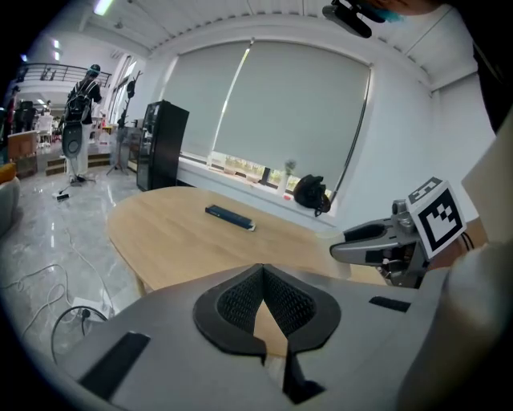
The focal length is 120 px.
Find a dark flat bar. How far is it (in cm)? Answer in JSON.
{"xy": [229, 217], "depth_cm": 39.6}
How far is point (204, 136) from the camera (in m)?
1.55
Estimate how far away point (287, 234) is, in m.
0.44
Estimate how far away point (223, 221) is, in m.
0.39
